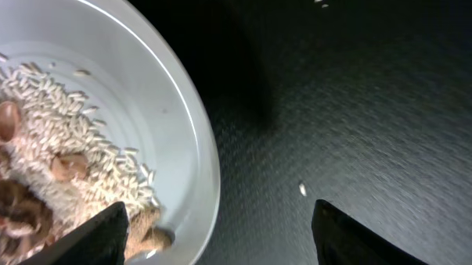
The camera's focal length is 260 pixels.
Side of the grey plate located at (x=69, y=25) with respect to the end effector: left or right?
left
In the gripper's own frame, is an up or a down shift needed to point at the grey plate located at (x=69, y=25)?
up
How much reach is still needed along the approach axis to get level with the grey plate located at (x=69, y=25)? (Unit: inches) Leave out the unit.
2.1
